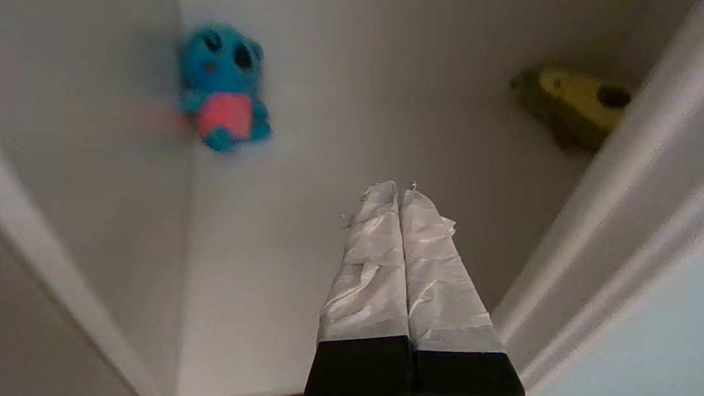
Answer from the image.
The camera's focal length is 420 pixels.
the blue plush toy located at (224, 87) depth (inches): 27
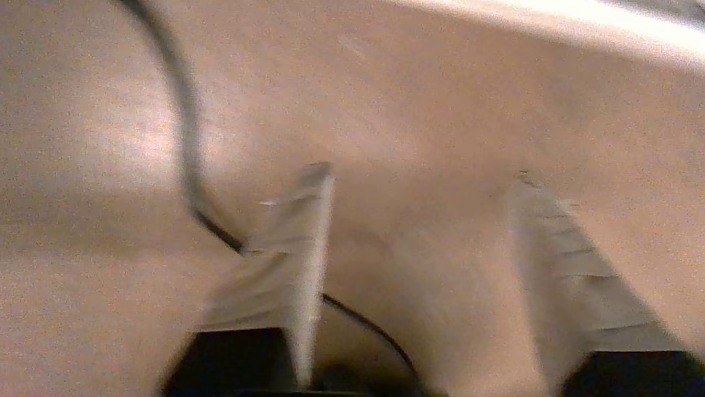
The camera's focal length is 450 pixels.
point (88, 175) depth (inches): 13
